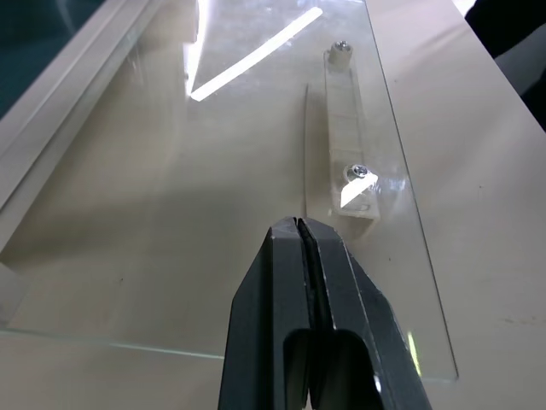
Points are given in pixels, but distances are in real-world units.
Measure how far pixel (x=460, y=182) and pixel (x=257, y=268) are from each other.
14.4 centimetres
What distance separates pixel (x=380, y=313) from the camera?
6.3 centimetres
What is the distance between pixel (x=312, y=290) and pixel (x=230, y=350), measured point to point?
1.9 centimetres
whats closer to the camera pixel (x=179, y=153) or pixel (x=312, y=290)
Pixel (x=312, y=290)
